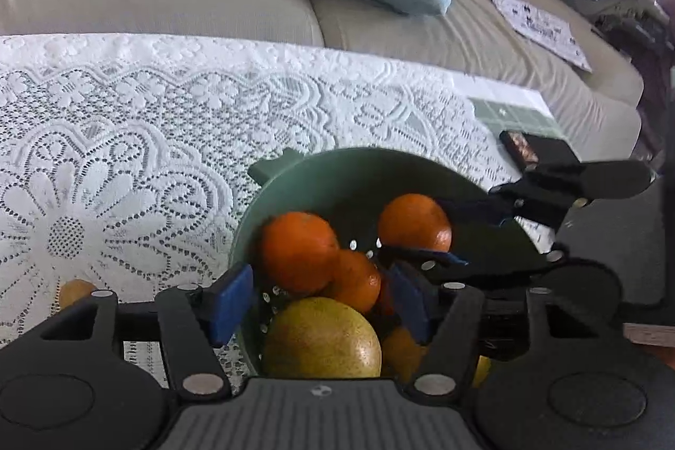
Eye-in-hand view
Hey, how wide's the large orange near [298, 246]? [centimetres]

The large orange near [298, 246]: about 4.0 cm.

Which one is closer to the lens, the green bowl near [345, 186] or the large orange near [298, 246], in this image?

It's the large orange.

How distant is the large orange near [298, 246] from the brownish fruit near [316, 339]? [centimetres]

About 4.8 cm.

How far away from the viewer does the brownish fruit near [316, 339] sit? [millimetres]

Close to 176 mm.

